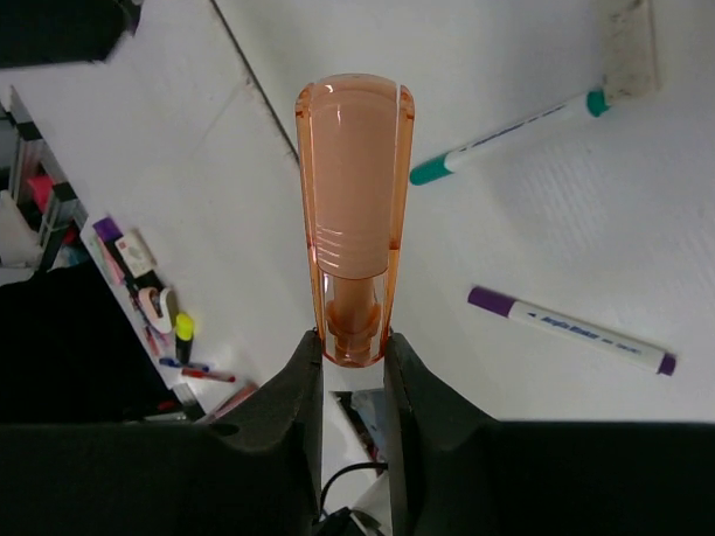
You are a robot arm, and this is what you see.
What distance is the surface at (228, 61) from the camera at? roughly 37.9 cm
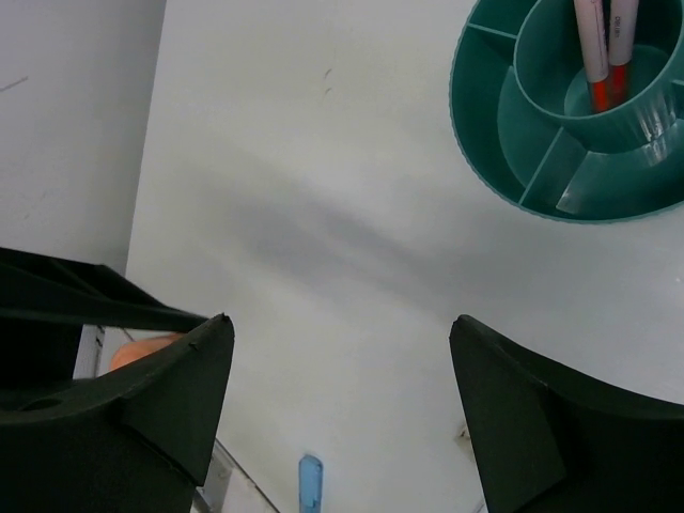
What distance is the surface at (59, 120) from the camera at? roughly 63.1 cm
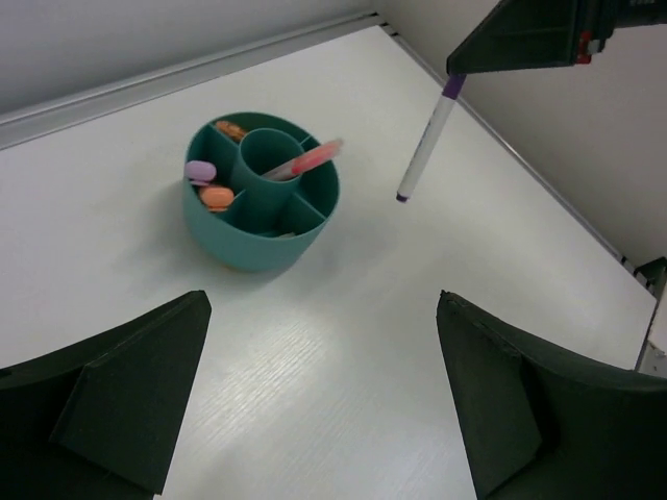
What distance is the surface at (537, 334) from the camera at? roughly 55.0 cm
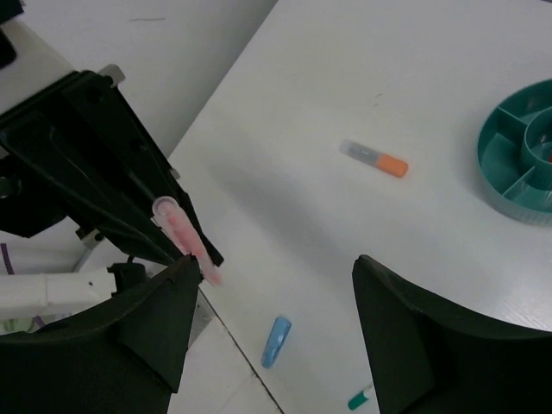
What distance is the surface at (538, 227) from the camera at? roughly 41.0 cm
